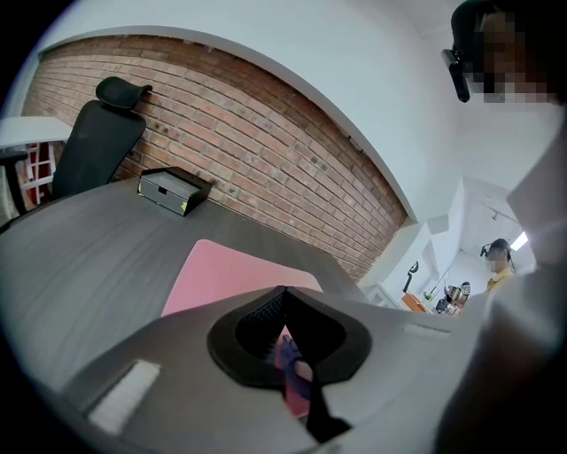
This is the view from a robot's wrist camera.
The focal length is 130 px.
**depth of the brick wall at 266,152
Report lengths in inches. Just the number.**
23.3

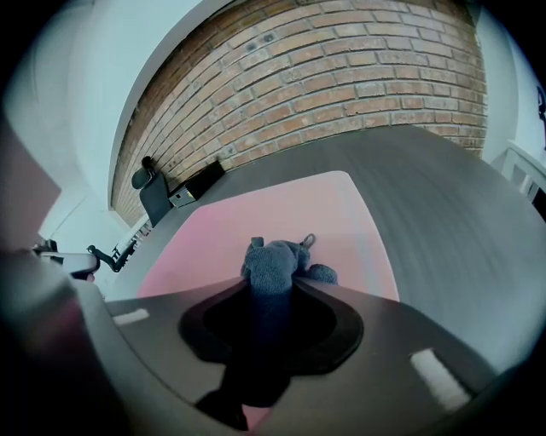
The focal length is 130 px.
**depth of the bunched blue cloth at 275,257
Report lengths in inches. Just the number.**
3.8

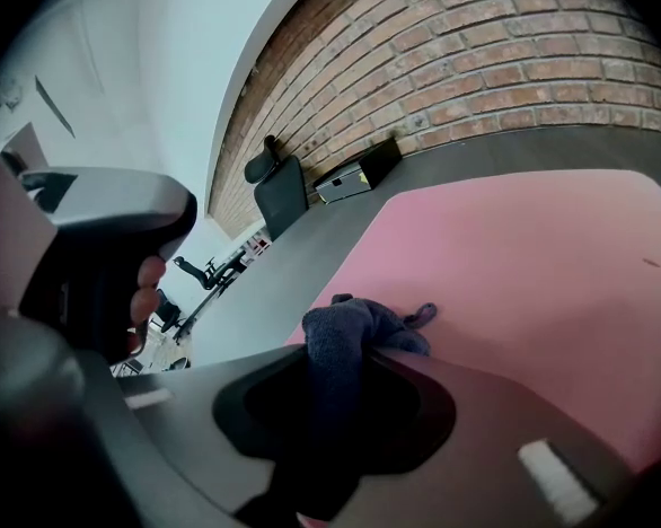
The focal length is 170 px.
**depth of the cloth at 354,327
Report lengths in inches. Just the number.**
3.9

